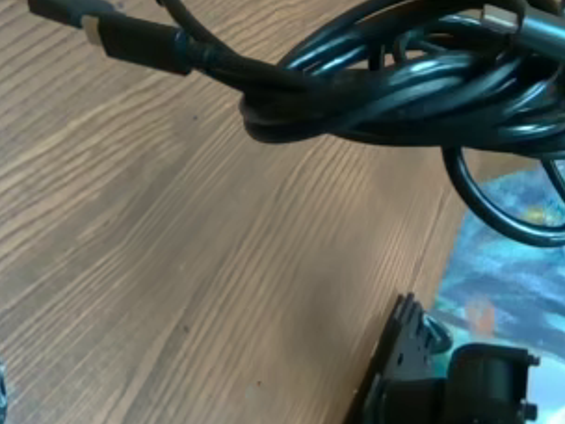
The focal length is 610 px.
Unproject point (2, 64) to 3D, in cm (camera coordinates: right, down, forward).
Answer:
(-19.6, -10.4, 42.5)

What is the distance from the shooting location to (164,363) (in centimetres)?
46.1

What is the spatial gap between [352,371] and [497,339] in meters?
0.74

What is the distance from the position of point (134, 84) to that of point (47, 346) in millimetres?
222

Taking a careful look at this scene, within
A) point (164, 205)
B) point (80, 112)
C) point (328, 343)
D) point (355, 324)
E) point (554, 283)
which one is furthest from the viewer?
point (554, 283)

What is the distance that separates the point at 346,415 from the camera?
595mm

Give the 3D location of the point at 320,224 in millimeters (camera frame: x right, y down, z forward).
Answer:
(41, 12, 643)

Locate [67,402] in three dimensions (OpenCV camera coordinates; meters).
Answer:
(-0.137, 0.121, 0.402)

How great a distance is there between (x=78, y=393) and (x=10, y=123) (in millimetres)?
187

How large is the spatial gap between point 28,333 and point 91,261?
0.07m

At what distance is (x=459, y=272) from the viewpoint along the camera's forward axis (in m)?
1.19

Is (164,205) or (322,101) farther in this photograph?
(164,205)

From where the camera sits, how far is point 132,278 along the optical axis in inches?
18.12

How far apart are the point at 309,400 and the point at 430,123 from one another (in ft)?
1.54

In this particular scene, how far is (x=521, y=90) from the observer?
0.13 m

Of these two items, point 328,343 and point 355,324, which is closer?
point 328,343

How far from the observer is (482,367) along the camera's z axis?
51.1cm

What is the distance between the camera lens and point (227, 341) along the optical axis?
51.1 centimetres

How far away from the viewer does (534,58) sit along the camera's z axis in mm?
134

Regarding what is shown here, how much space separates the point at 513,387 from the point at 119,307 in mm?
318

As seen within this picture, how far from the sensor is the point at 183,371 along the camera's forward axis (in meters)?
0.47

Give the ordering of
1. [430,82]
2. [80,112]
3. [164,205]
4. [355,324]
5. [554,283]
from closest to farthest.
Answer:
[430,82] → [80,112] → [164,205] → [355,324] → [554,283]

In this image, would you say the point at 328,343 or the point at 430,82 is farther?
the point at 328,343
